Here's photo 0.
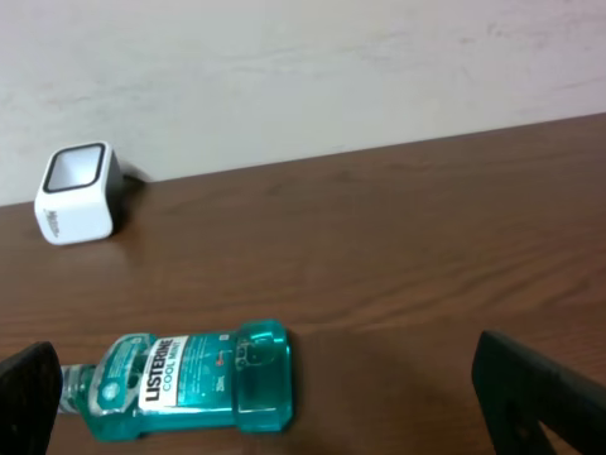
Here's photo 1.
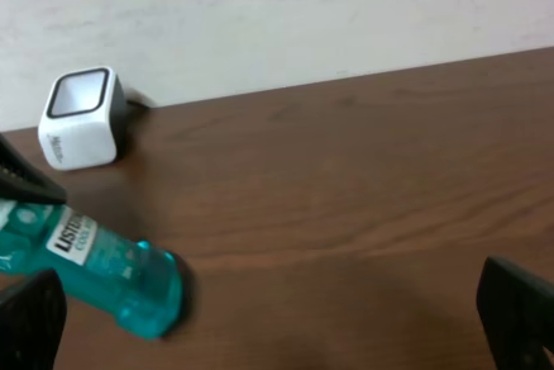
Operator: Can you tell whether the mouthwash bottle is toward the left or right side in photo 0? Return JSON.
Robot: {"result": "left"}
